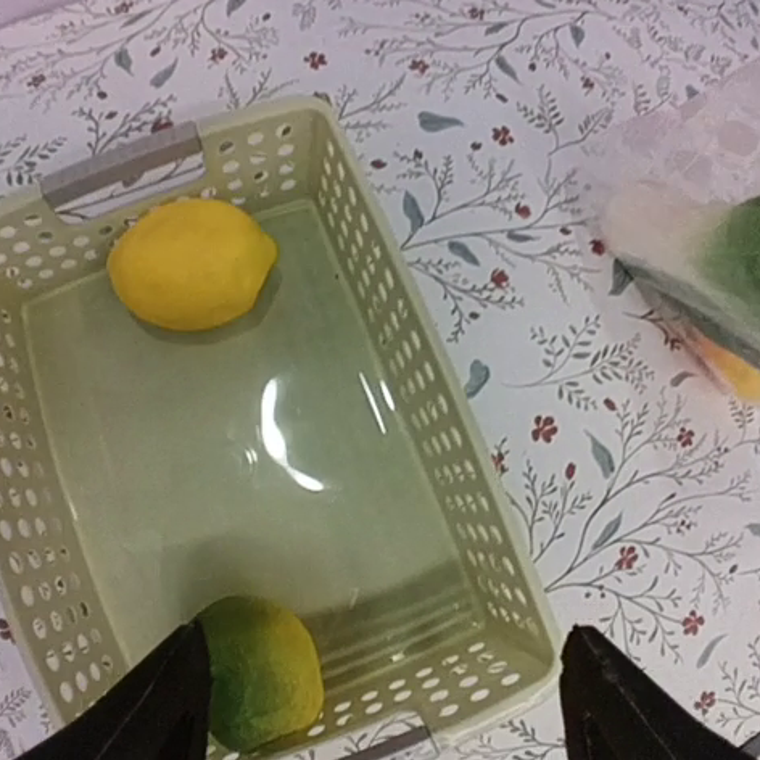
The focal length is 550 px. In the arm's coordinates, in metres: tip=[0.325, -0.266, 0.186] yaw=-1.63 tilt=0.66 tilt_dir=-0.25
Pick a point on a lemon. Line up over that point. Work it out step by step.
Lemon: pixel (187, 269)
Where the gripper would land: (333, 549)
Error right in the image ~ -0.074 m
Error up in the image ~ 0.130 m
Image right, in the arm's axes = (cos(yaw), sin(yaw)) = (cos(-1.63), sin(-1.63)) = (-0.059, -0.998)
Image up, in the arm's axes = (-sin(yaw), cos(yaw)) = (0.998, -0.059)
Move = error right * image right + error up * image up = -0.074 * (-0.059, -0.998) + 0.130 * (0.998, -0.059) = (0.134, 0.066) m
Goal = tip + move = (0.325, -0.266) + (0.134, 0.066) = (0.459, -0.200) m
Distance to move = sqrt(0.134**2 + 0.066**2) = 0.149 m
Already lined up (within 0.02 m)? 0.149 >= 0.02, so no
